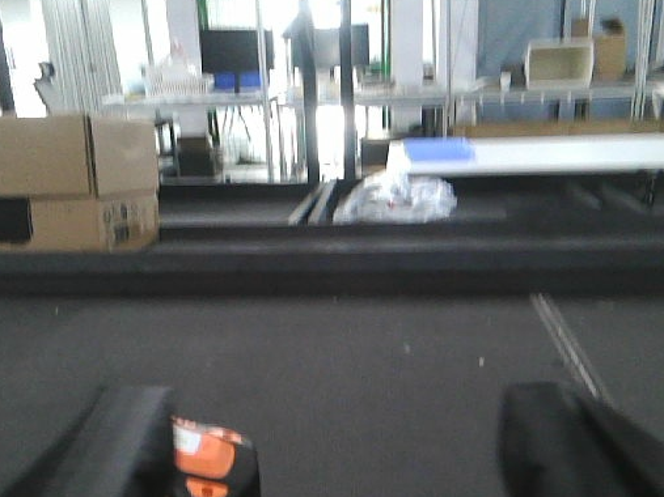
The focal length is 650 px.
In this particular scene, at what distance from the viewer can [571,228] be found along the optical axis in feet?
3.896

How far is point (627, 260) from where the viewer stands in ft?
3.091

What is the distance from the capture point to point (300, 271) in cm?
99.8

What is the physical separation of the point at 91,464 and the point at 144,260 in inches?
38.13

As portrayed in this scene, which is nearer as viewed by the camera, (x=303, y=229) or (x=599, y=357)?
(x=599, y=357)

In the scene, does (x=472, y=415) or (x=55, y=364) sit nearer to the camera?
(x=472, y=415)

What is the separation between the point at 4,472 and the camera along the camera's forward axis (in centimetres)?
62.1

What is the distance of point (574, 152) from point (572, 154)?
0.104 ft

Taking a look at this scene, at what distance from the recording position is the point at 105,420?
9.6cm

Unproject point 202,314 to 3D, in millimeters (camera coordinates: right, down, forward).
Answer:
(-192, 98, 958)

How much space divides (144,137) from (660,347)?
91.7 cm

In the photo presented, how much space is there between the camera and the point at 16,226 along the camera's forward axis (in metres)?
1.049

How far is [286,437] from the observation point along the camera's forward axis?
2.139 feet

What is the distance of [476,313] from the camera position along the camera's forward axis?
91.9 centimetres

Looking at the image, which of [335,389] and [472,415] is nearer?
[472,415]

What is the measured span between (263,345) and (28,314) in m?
0.395

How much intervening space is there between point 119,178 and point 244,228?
0.250m

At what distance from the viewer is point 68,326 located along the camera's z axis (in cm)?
93.7

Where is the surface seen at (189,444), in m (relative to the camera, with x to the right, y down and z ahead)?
(-0.081, 0.111, 0.367)

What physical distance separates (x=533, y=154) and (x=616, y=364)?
65.83 inches

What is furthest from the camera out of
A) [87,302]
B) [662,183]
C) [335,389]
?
[662,183]

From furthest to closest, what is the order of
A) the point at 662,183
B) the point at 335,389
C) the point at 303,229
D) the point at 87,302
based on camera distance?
the point at 662,183 → the point at 303,229 → the point at 87,302 → the point at 335,389

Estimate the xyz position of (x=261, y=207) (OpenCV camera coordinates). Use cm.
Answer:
(-20.6, -11.9, 187.7)
